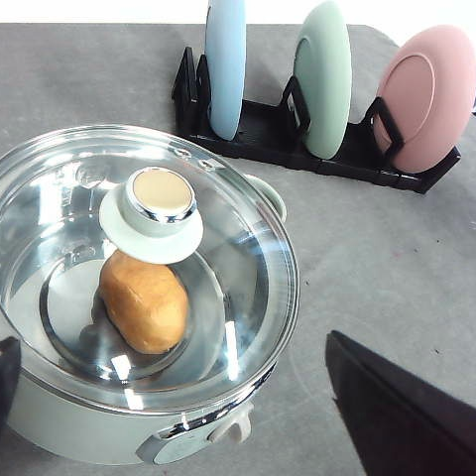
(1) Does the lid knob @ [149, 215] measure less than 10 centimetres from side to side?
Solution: yes
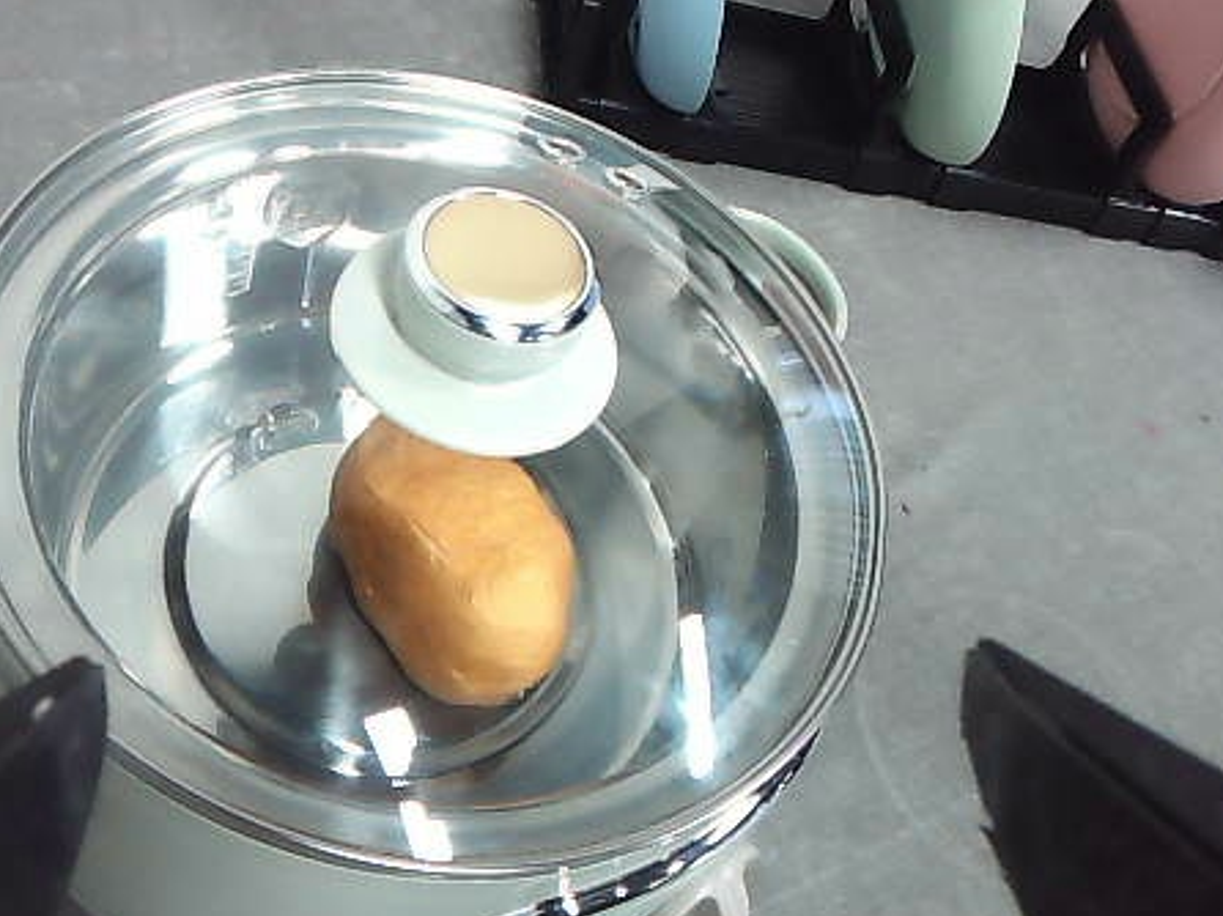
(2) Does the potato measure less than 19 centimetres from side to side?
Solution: yes
